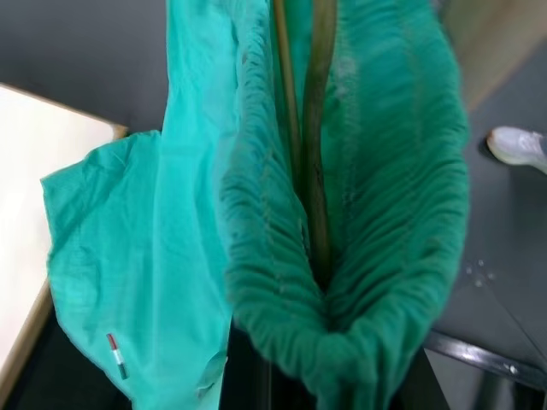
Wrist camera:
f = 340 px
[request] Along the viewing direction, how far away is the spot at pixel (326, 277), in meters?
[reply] 0.078m.
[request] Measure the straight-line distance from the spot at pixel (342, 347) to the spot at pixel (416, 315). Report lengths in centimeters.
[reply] 1.5cm.
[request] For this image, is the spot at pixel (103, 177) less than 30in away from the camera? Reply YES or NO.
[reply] YES.
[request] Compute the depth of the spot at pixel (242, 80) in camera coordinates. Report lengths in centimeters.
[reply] 9.1cm.
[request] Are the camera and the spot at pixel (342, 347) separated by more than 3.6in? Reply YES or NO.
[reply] NO.
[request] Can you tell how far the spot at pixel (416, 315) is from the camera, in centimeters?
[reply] 6.3cm.
